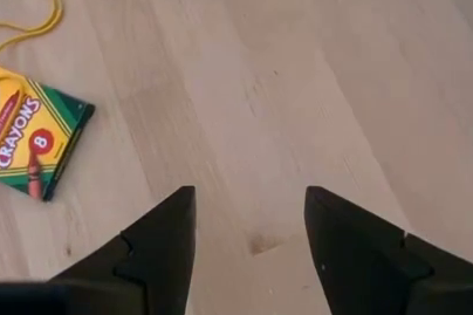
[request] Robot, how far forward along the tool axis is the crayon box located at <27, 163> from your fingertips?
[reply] ~13.4 cm
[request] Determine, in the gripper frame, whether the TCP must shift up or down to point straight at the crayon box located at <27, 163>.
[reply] down
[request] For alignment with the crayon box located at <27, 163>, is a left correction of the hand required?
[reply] yes
